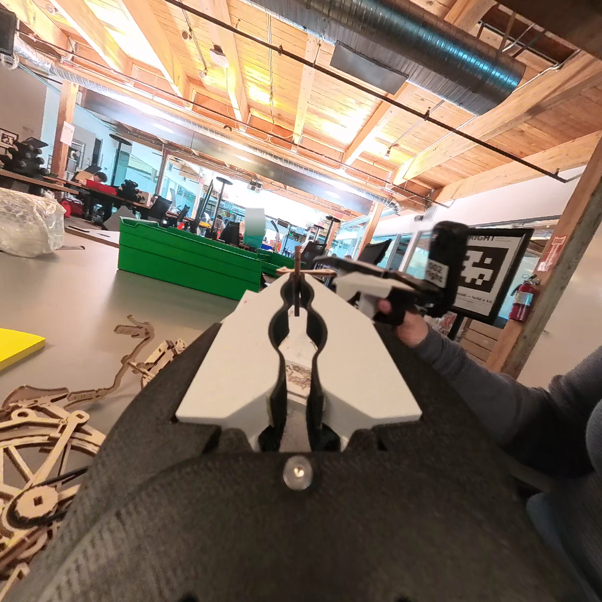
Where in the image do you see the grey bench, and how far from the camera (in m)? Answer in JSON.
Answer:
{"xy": [81, 299], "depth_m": 0.328}

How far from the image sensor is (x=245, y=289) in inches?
22.25

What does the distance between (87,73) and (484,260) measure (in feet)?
25.273

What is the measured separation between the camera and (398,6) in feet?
6.114

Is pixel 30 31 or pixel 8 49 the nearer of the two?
pixel 8 49

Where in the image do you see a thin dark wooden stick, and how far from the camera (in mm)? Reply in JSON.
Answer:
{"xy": [297, 280], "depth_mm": 129}

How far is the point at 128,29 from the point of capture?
4.256m

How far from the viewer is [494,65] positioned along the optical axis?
6.695ft

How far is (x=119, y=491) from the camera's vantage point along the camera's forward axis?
0.051 metres

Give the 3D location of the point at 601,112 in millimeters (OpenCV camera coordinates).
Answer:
(3405, -2131, 2859)

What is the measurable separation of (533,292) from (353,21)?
8.535 feet

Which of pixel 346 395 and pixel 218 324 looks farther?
pixel 218 324

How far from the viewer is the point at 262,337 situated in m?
0.089

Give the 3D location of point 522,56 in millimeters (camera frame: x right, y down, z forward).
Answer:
(2297, -2531, 2619)

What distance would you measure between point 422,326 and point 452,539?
1.024 feet

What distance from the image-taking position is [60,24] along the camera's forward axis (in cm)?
462.9

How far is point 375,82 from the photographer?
2403 millimetres

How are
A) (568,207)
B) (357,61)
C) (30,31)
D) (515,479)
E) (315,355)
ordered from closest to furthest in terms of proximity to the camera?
(315,355) < (515,479) < (568,207) < (357,61) < (30,31)

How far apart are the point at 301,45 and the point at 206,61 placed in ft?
6.972
